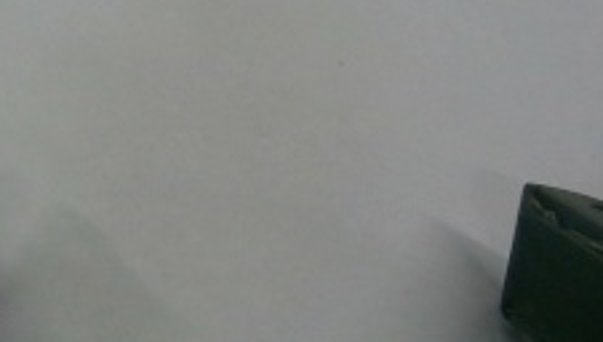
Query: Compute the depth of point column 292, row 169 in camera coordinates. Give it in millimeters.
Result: about 113 mm
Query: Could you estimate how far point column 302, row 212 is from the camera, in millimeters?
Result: about 109 mm
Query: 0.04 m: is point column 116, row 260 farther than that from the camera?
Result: yes
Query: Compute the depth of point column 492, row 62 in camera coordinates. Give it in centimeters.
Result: about 13 cm
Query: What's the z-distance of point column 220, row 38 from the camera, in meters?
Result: about 0.13 m
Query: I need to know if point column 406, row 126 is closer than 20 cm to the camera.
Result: yes
